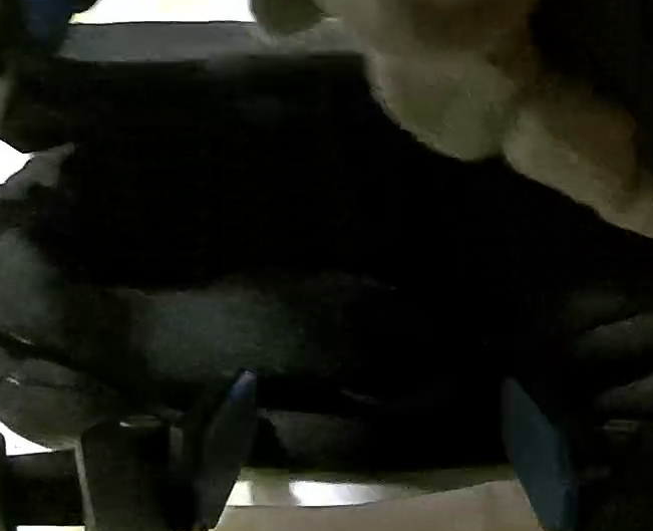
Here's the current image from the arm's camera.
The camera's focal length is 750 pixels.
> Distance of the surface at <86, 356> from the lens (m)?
0.170
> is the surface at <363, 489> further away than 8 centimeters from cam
Yes
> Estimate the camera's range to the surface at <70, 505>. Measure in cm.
9.4
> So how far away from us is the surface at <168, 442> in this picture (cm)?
10.6
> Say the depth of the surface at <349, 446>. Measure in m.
0.153
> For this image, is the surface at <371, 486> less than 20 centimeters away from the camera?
Yes
